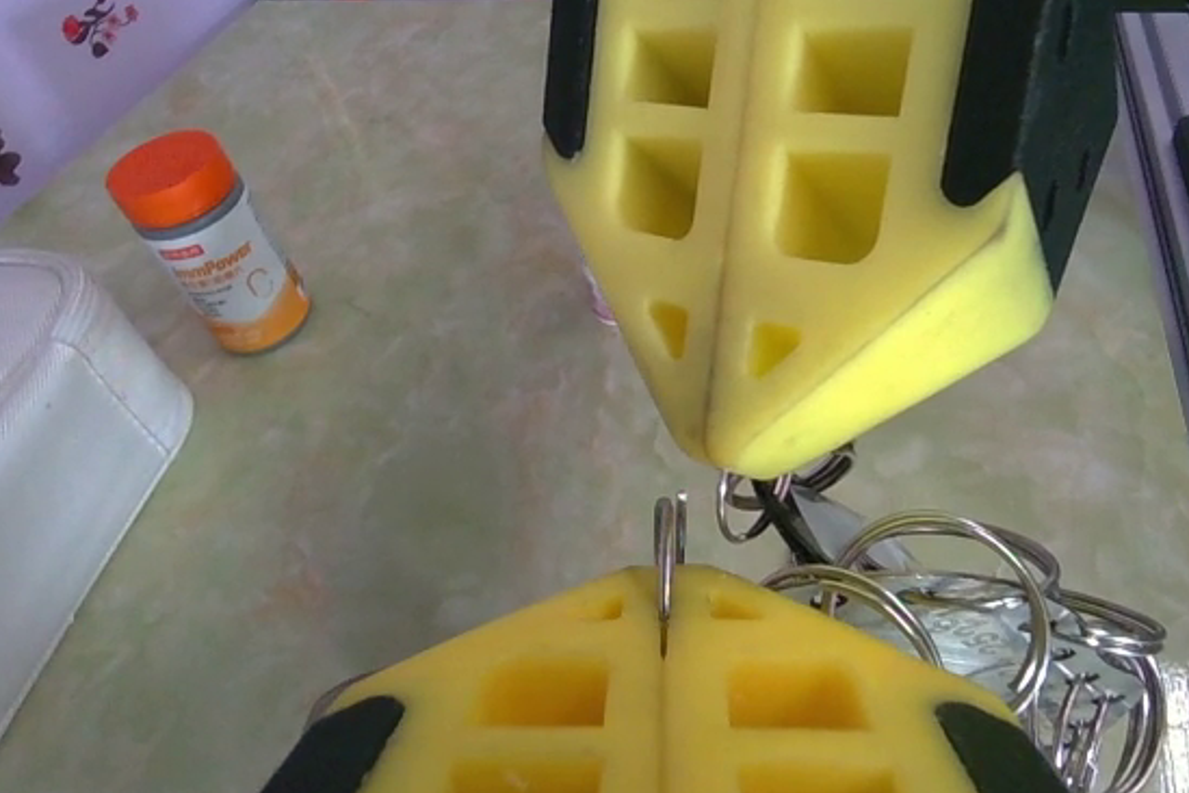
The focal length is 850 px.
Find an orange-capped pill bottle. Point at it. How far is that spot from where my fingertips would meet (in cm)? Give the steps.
Where the fingertips would meet: pixel (664, 558), depth ≈ 9.5 cm
Orange-capped pill bottle: pixel (180, 189), depth ≈ 37.5 cm
Ahead = object depth − fingertip depth = 37.5 − 9.5 = 28.0 cm
Right of the fingertips ≈ -21.1 cm
Down from the fingertips ≈ -7.5 cm
Total distance = √(ahead² + right² + down²) = √(28.0² + (-21.1)² + (-7.5)²) = 35.9 cm
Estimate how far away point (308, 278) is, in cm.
48.6
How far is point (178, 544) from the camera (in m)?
0.37
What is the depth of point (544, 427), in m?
0.39
